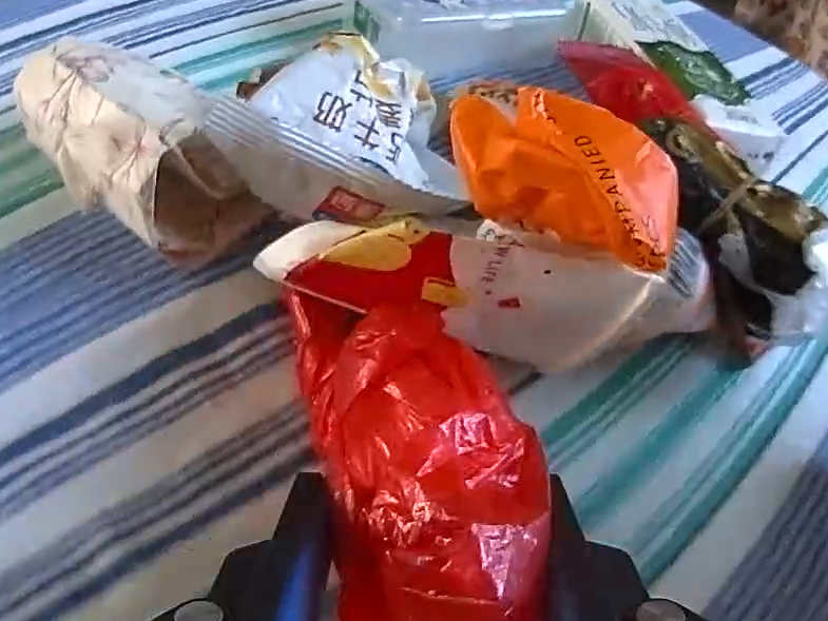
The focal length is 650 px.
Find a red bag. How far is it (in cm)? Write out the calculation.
Pixel: (432, 473)
Endpoints: (336, 521), (548, 486)
Span in the image = √((548 − 336)² + (521 − 486)²) = 215 px
True span ≈ 3.5 cm
Distance = focal length × true span ÷ span in the image = 650 × 3.5 ÷ 215 = 10.6 cm
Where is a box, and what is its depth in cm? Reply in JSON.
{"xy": [457, 16], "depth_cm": 23.2}
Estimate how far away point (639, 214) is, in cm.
10.4
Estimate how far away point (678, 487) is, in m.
0.153
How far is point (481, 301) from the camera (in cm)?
12.5
